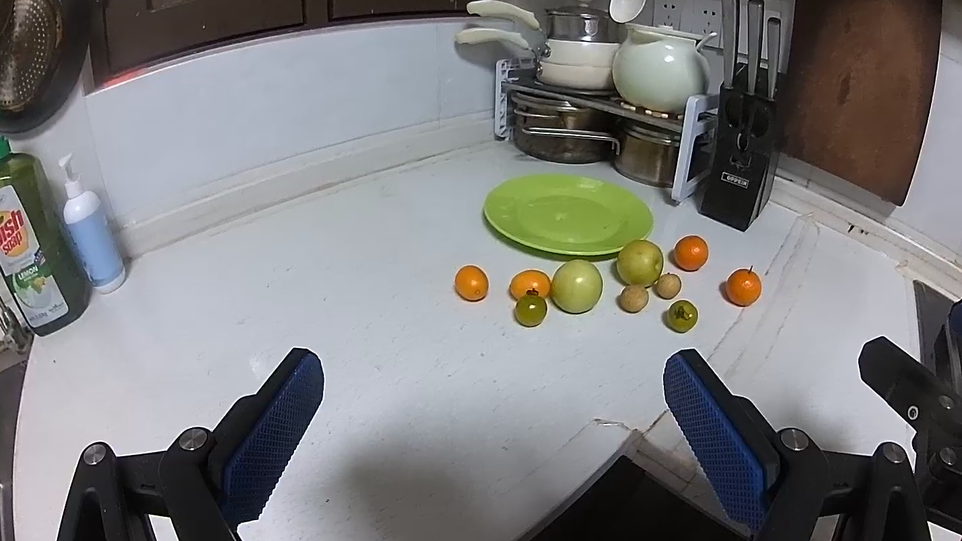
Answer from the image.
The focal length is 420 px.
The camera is 10.2 in above the countertop.
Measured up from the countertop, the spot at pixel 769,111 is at 7.1 in.
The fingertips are 6.4 in off the countertop.
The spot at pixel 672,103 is 5.9 in above the countertop.
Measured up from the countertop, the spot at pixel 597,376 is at 0.0 in.
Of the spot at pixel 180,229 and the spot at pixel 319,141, the spot at pixel 319,141 is higher.
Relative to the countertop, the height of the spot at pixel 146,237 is 0.9 in.
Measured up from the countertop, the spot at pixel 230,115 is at 6.0 in.
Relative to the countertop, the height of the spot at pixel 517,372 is 0.0 in.
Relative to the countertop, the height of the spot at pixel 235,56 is 9.3 in.
